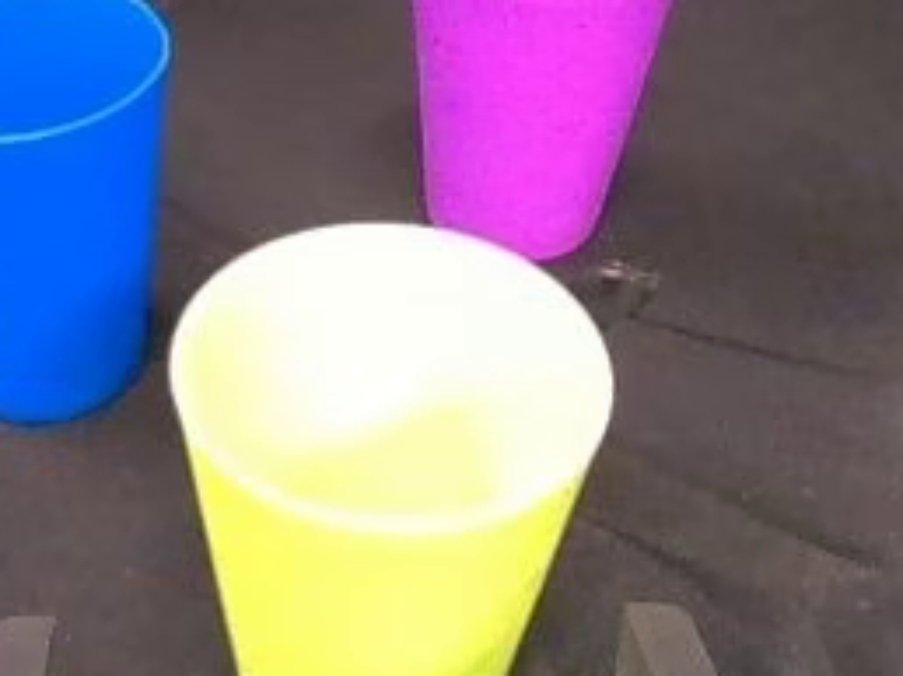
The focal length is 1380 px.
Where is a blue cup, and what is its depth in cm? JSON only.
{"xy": [8, 92], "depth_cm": 31.0}
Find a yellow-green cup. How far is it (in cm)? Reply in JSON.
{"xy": [390, 387], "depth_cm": 23.5}
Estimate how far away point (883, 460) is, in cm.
29.4
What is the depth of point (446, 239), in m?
0.223
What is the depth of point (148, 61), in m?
0.286
